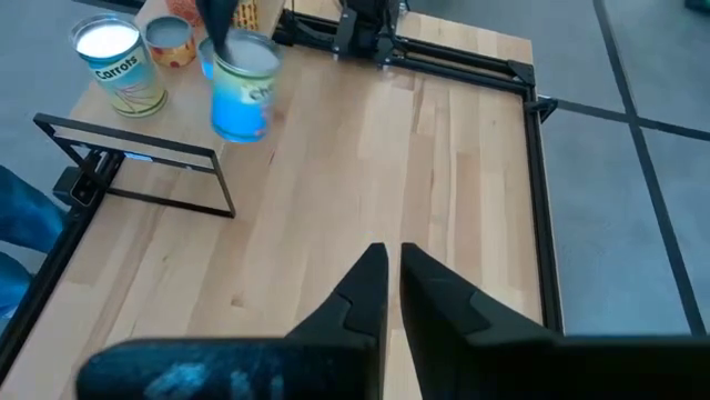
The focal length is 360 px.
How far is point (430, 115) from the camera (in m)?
0.730
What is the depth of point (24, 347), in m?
0.457
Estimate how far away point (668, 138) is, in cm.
204.8
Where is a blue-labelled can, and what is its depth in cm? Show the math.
Position in the image: (247, 61)
Edge pixels: (233, 140), (252, 32)
Size in the image = sqrt((252 - 233)^2 + (140 - 32)^2) = 110 px
Real size ≈ 11.5 cm
Distance = focal length * real size / size in the image = 360 * 11.5 / 110 = 37.6 cm
